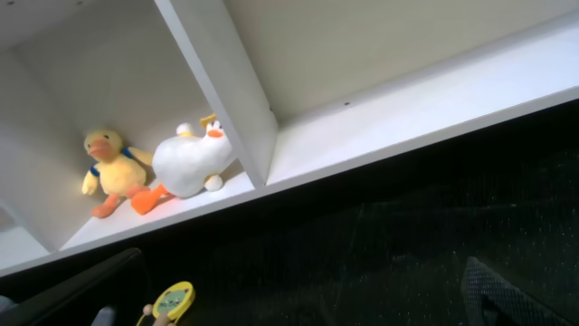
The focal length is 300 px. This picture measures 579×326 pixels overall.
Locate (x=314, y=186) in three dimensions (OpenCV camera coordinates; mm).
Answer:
(39, 31, 439)

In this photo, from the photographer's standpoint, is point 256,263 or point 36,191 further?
point 36,191

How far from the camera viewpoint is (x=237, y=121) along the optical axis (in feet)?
1.02

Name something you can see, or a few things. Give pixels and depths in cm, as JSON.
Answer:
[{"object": "white shelf divider", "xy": [217, 86], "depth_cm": 29.0}, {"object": "duck", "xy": [106, 156], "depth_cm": 44.2}, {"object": "rattle", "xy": [172, 299], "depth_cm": 34.7}]

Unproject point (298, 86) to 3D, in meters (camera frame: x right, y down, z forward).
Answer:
(0.017, -0.125, 0.467)

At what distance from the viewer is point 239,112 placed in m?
0.33

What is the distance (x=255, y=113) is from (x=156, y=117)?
17.8 centimetres

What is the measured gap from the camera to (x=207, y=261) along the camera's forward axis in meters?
0.40

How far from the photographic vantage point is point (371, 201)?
366mm

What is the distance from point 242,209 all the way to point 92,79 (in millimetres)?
295

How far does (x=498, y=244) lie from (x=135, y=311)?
28.8cm

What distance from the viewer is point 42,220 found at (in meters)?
0.40

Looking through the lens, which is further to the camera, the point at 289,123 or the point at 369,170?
the point at 289,123

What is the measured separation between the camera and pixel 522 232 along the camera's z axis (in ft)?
0.85

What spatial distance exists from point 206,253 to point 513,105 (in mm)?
395

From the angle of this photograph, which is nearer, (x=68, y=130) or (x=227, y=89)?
(x=227, y=89)

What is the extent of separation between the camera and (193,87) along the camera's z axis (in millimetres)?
430

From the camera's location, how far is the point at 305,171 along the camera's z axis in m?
0.31
